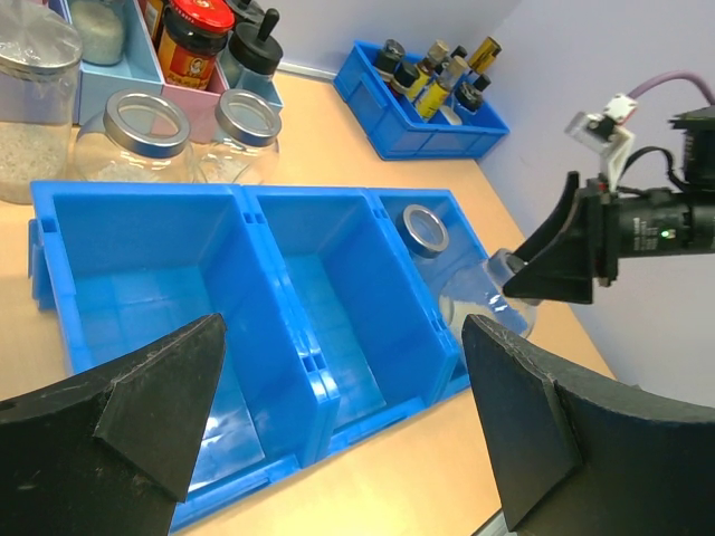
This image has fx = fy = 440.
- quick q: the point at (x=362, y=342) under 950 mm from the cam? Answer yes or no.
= yes
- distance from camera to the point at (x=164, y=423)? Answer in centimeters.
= 11
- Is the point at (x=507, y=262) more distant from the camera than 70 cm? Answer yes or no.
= no
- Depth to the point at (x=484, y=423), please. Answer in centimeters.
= 13
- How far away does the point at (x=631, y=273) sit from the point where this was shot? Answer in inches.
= 30
